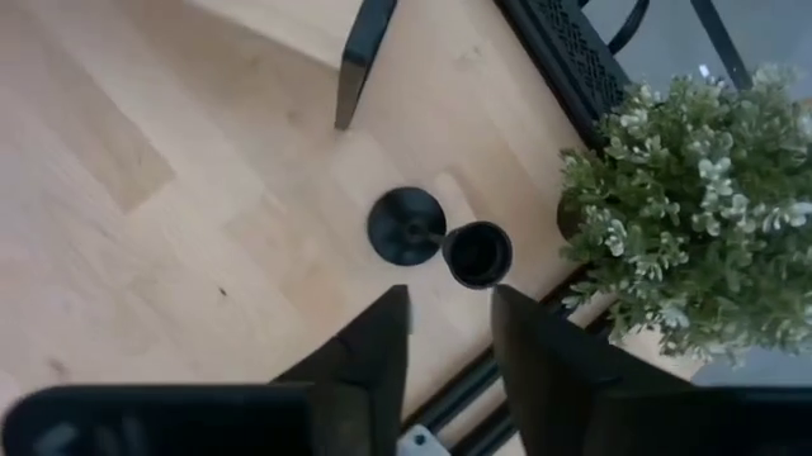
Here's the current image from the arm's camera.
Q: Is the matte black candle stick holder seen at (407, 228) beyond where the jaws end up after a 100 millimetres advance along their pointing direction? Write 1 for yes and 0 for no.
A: 1
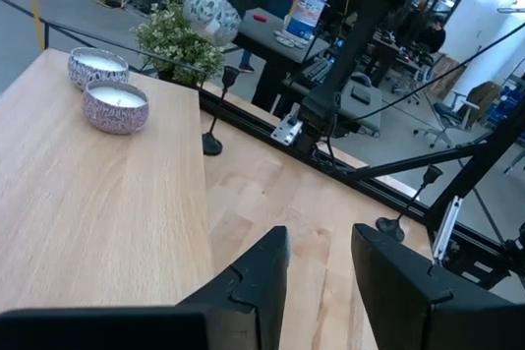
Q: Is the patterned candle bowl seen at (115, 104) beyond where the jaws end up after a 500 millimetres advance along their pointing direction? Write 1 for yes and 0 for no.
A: 0
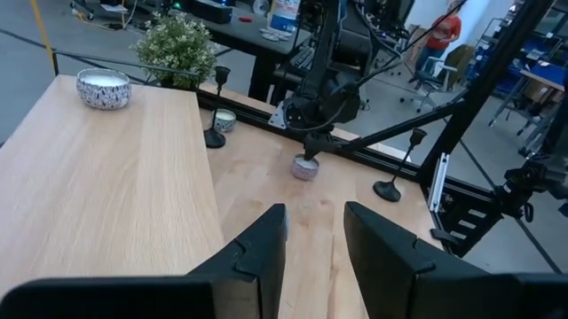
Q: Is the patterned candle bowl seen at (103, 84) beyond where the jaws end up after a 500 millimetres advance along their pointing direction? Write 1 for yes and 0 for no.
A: 0
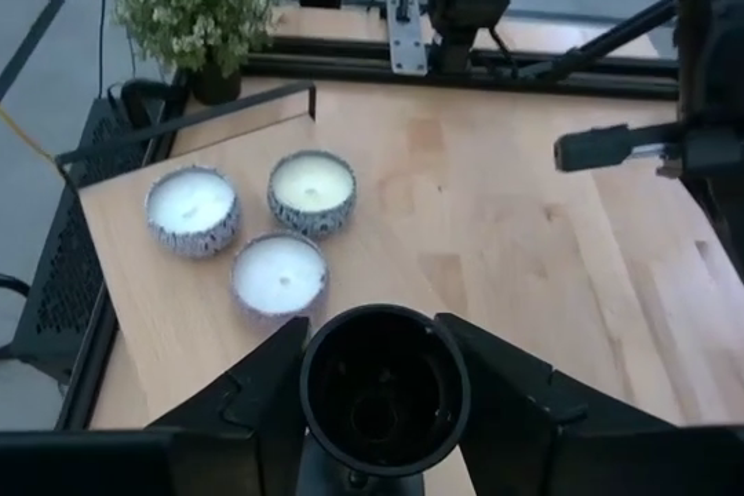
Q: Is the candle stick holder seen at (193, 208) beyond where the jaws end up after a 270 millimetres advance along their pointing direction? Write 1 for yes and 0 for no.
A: 0
